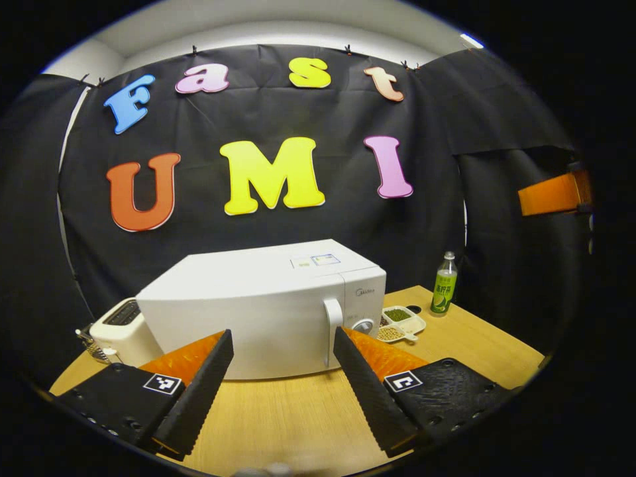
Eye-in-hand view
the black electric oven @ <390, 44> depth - Black electric oven not found.
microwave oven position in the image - <262, 305>
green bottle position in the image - <444, 283>
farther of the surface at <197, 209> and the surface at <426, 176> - The surface at <426, 176>.
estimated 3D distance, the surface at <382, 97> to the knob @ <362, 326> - 98 centimeters.
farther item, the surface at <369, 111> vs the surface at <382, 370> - The surface at <369, 111>.
